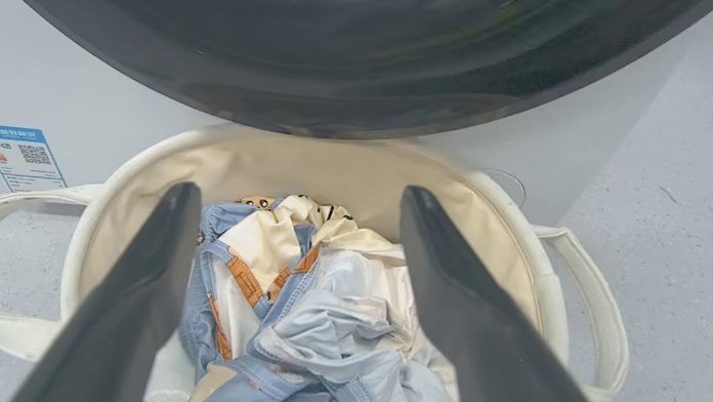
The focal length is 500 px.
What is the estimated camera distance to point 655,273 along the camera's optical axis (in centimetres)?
63.5

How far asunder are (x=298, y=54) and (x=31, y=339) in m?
0.240

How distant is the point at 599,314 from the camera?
0.411m

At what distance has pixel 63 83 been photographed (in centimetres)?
40.4

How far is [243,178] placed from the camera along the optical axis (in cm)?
42.4

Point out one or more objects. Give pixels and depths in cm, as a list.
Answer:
- washing machine door (381, 54): 33.7 cm

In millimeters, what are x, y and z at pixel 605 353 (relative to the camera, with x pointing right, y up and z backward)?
(176, -107, -389)

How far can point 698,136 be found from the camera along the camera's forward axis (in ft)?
2.631

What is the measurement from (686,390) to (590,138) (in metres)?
0.286

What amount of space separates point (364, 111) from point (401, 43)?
2.28 inches

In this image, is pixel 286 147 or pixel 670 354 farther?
pixel 670 354

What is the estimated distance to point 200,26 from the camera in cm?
32.3

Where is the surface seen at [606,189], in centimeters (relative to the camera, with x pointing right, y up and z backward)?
(33.1, 1.7, -70.9)

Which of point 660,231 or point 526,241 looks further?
point 660,231

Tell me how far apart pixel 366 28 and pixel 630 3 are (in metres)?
0.156

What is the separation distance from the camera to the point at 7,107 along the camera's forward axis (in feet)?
1.402

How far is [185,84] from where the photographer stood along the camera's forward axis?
1.168 feet

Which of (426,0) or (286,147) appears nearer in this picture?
(426,0)
